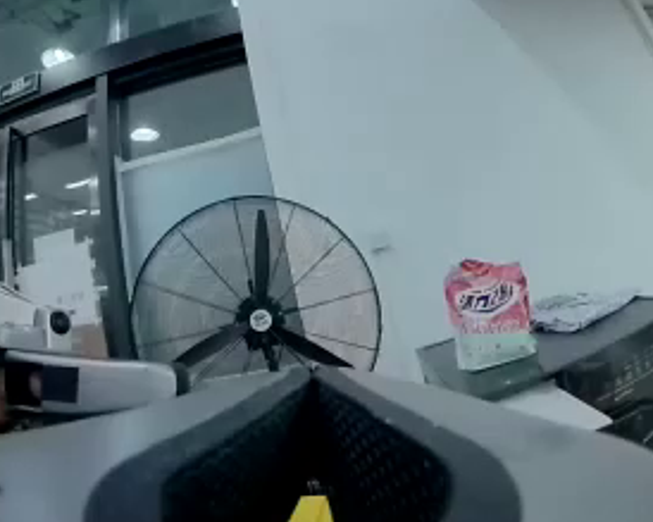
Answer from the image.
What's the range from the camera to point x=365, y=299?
around 47.8 in
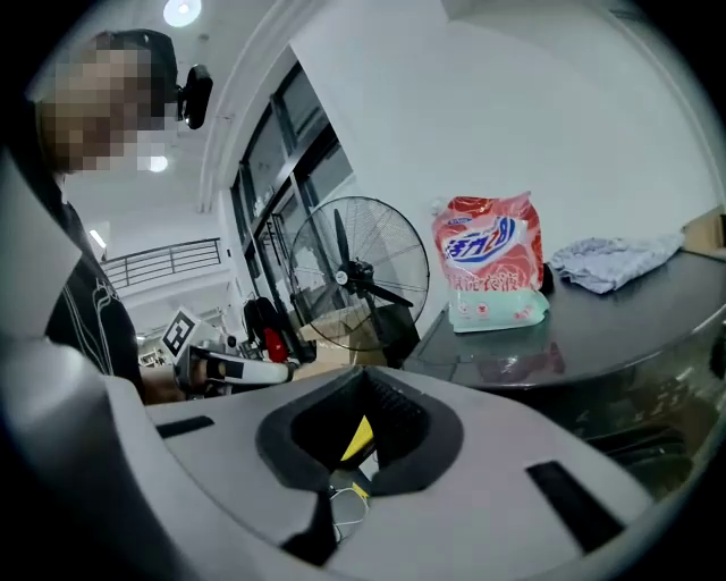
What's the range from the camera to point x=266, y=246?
around 114.3 in
